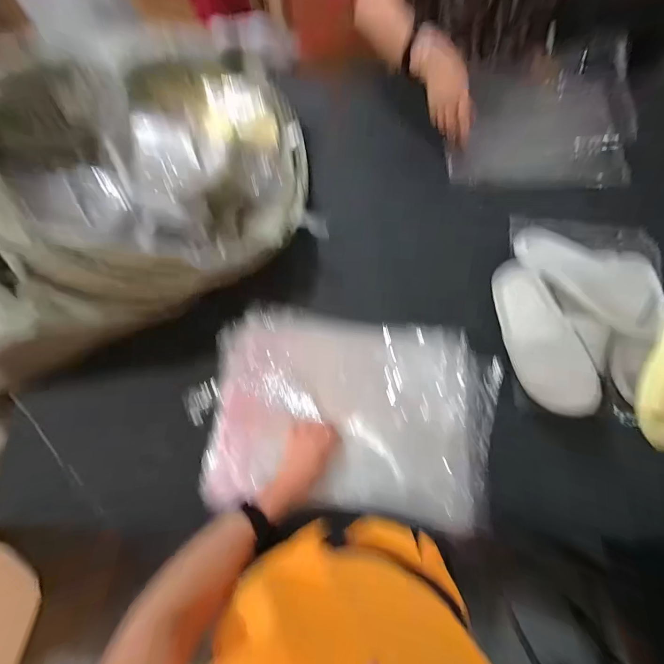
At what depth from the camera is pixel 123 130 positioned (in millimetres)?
497

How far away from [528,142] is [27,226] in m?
0.965

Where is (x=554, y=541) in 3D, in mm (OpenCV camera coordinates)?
(570, 538, 825)

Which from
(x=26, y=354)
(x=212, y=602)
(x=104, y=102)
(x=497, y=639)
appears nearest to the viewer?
(x=212, y=602)

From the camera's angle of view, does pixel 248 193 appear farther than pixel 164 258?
Yes

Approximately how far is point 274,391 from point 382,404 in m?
0.190

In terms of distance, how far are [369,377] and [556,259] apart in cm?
39.5

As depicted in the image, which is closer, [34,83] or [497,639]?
[34,83]

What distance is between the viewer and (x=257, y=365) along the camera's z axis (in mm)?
555

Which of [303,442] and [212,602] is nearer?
[212,602]

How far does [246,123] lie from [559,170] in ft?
2.306

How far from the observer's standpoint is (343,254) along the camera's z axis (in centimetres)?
84.0

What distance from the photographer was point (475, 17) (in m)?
0.767

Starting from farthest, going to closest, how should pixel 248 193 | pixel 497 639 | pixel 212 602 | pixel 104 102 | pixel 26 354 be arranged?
pixel 497 639
pixel 248 193
pixel 104 102
pixel 26 354
pixel 212 602

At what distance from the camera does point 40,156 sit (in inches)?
17.93

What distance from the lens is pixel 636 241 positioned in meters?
0.660

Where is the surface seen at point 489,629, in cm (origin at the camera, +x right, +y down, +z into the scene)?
(41.0, 77.7, 84.0)

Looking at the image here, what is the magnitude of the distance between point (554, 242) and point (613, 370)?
0.832 feet

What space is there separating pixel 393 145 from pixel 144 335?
685mm

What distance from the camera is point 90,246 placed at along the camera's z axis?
0.400 metres

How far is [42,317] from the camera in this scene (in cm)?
42.9

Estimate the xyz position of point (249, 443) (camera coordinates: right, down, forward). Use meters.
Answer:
(-0.139, 0.187, 0.541)

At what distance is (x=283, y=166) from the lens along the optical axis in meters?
0.657
